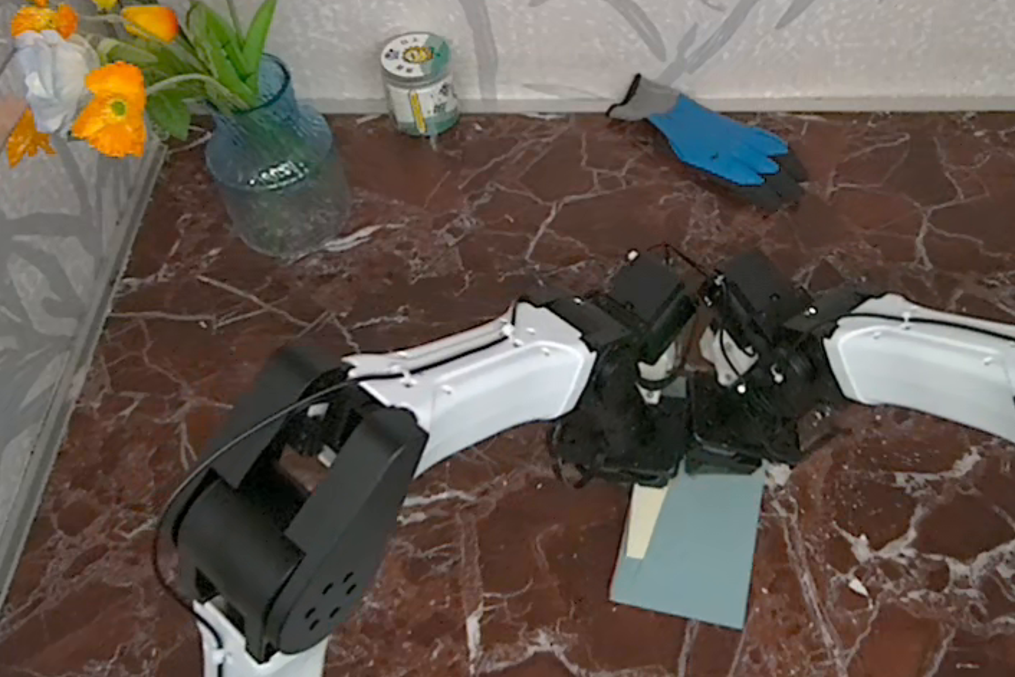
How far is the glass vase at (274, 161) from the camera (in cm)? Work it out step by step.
Opposite edges: (213, 178), (334, 144)
Actual size ≈ 11.7 cm
Size in the image = √((334 − 213)² + (178 − 144)²) = 126 px
Focal length ≈ 1060 px
Distance from the camera = focal length × actual size ÷ size in the image = 1060 × 11.7 ÷ 126 = 98.4 cm
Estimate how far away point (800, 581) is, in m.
0.885
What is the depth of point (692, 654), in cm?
84.6
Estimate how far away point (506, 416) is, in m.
0.614
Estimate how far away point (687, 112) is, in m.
1.222
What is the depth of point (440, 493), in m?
0.937
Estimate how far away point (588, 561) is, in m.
0.896
